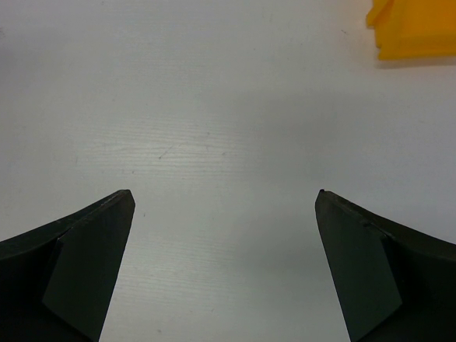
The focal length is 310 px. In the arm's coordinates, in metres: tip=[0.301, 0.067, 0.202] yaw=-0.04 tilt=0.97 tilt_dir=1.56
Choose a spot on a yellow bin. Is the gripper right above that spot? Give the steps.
Yellow bin: pixel (423, 4)
Spot straight below the gripper: (232, 193)
Gap right in the picture ≈ 0.228 m
Gap up in the picture ≈ 0.220 m
Picture right, in the arm's axes = (cos(yaw), sin(yaw)) = (cos(-0.04), sin(-0.04)) = (0.999, -0.040)
Picture up, in the arm's axes = (-sin(yaw), cos(yaw)) = (0.040, 0.999)
Move = gap right · picture right + gap up · picture up = 0.228 · (0.999, -0.040) + 0.220 · (0.040, 0.999) = (0.237, 0.211) m
Target = tip + move = (0.301, 0.067) + (0.237, 0.211) = (0.538, 0.278) m
Distance to move = √(0.237² + 0.211²) = 0.317 m
Lined up (within 0.02 m)? 0.317 ≥ 0.02, so no
